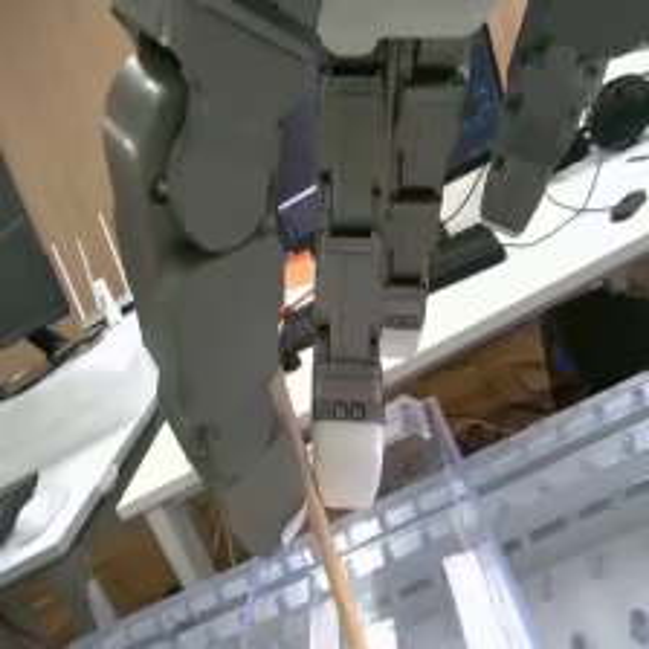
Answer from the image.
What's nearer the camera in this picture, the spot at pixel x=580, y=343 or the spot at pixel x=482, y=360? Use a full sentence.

The nearer to the camera, of the spot at pixel x=580, y=343 and the spot at pixel x=482, y=360, is the spot at pixel x=580, y=343.

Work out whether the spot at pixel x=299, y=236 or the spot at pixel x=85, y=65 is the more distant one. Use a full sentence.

Of the spot at pixel x=299, y=236 and the spot at pixel x=85, y=65, the one farther from the camera is the spot at pixel x=85, y=65.

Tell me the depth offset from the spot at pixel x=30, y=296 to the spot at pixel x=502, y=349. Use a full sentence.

The range offset of the spot at pixel x=502, y=349 beyond the spot at pixel x=30, y=296 is 37 inches.

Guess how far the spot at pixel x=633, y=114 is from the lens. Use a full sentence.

The camera sees the spot at pixel x=633, y=114 at a depth of 30 inches.

